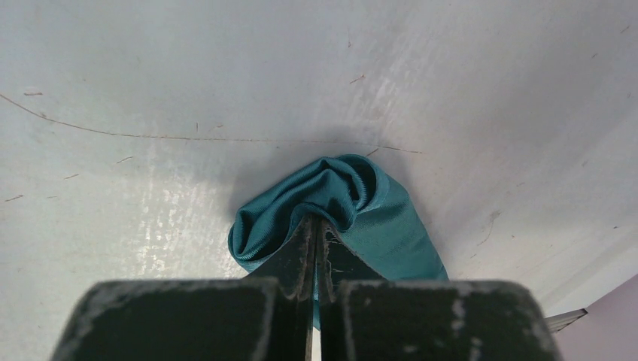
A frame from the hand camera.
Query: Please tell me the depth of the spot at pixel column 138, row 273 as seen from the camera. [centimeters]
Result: Approximately 14.4 cm.
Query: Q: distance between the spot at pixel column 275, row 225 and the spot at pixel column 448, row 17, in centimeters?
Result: Around 10.2 cm.
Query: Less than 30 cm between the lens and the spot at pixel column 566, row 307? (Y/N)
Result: N
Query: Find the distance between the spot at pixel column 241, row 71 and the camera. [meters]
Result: It's 0.100 m away.
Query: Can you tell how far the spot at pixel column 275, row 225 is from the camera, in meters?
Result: 0.138 m.
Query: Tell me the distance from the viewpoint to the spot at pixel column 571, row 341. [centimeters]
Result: Depth: 72.9 cm.
